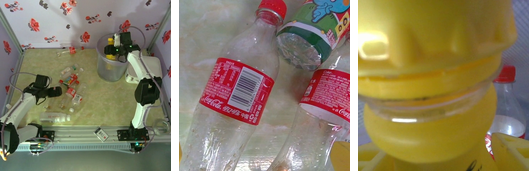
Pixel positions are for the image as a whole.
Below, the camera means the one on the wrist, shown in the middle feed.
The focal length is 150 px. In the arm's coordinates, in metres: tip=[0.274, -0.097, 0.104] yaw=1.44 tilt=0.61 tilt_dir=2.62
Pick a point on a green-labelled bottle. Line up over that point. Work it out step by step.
Green-labelled bottle: at (303, 42)
Where the gripper would land: (245, 128)
Error right in the image: about 0.057 m
Error up in the image: about 0.080 m
Image right, in the arm's axes = (cos(yaw), sin(yaw)) = (cos(1.44), sin(1.44)) = (0.130, 0.991)
Image up, in the arm's axes = (-sin(yaw), cos(yaw)) = (-0.991, 0.130)
Move = error right * image right + error up * image up = 0.057 * (0.130, 0.991) + 0.080 * (-0.991, 0.130) = (-0.072, 0.067) m
Target = tip + move = (0.274, -0.097) + (-0.072, 0.067) = (0.202, -0.030) m
Distance to move = sqrt((-0.072)^2 + 0.067^2) = 0.098 m
Lined up before the move (within 0.02 m)? 0.098 >= 0.02, so no
